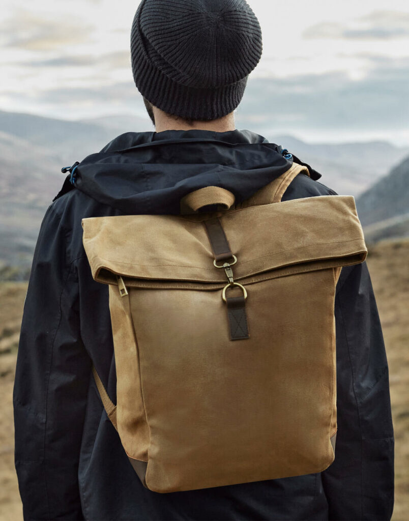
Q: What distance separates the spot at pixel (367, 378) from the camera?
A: about 4.5 ft
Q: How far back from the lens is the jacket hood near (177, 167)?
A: about 4.2 ft
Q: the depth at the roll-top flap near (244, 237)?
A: about 4.0 ft
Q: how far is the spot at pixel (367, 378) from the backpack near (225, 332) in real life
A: about 1.1 ft
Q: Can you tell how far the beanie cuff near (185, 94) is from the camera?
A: about 4.3 ft
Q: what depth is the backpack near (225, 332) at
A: about 3.8 ft
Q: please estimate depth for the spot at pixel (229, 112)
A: about 4.4 ft
